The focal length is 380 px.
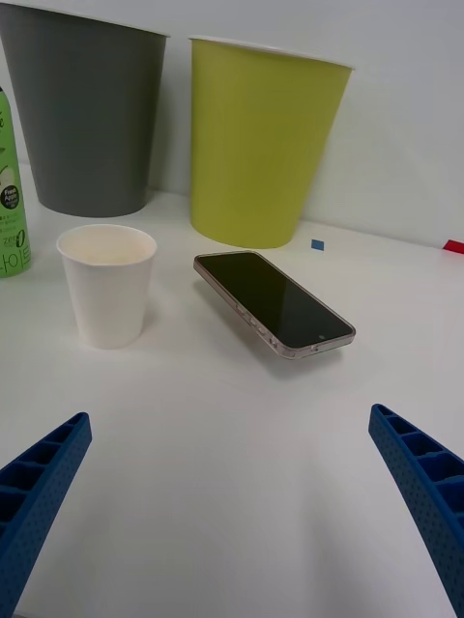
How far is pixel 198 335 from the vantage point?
1.123 ft

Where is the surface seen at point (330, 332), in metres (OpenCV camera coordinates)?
(0.081, 0.019, 0.310)

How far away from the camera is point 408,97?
545 millimetres

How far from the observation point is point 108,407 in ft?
0.849

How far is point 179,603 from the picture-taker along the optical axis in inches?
6.75

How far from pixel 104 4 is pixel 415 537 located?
72.3 cm

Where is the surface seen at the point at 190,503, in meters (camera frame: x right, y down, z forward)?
(-0.022, 0.109, 0.212)

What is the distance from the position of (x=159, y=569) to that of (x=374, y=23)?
64.8cm

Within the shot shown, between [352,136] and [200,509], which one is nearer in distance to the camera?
[200,509]

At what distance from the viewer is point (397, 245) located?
63.0 centimetres

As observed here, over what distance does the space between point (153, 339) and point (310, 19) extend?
19.56 inches

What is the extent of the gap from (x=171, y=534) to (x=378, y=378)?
217 mm

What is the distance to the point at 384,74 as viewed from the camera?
1.756 ft

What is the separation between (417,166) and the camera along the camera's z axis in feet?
1.948

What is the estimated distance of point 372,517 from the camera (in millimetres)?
221

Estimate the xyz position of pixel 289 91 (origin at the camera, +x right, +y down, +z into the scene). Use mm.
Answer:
(64, -237, 406)

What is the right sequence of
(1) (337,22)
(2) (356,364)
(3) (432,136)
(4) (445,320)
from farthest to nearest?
1. (3) (432,136)
2. (1) (337,22)
3. (4) (445,320)
4. (2) (356,364)

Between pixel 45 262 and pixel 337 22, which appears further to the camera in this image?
pixel 337 22

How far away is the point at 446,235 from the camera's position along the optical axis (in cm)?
64.5

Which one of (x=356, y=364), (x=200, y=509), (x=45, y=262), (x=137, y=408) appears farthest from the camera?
(x=45, y=262)

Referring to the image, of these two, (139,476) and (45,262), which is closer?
(139,476)

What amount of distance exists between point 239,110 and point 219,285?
0.218 meters

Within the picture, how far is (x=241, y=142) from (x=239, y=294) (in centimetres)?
21.2
